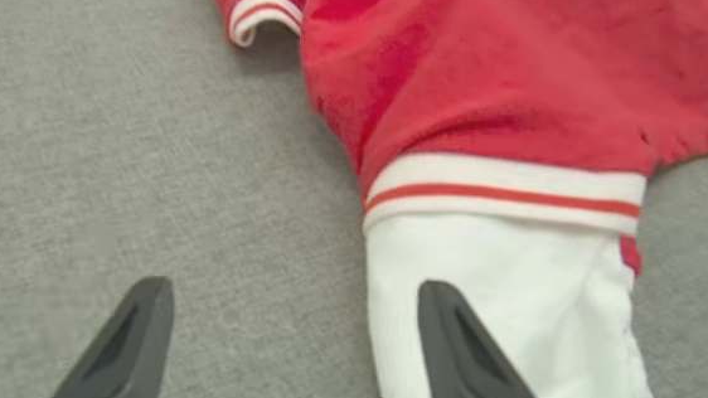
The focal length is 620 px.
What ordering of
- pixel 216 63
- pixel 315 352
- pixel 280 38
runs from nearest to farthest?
pixel 315 352 → pixel 216 63 → pixel 280 38

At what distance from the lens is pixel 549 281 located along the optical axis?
6.07 inches

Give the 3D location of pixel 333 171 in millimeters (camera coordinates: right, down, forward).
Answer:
(-7, -9, 202)

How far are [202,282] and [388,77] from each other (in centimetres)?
8.0

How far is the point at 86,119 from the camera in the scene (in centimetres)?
20.0

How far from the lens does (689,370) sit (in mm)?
179

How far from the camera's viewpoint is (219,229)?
0.176 meters

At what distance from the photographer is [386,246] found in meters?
0.158

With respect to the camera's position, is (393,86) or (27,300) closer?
(27,300)

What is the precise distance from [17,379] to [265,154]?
10.3 centimetres

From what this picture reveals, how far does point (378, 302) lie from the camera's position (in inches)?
5.93

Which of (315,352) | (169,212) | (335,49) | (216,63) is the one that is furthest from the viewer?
(216,63)

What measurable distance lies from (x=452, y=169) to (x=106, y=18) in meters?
0.168

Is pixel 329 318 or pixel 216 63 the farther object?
pixel 216 63

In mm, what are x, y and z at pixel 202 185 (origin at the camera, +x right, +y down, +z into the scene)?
(-47, -4, 187)

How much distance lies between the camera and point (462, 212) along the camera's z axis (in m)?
0.159

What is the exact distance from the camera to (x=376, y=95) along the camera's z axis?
18.6 centimetres

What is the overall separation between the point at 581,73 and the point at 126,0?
18.5cm

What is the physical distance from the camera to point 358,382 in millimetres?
151

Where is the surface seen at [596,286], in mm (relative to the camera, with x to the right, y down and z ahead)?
(59, 22, 157)

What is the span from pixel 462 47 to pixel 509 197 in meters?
0.047

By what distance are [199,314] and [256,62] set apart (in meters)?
0.119

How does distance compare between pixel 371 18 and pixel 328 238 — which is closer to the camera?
pixel 328 238
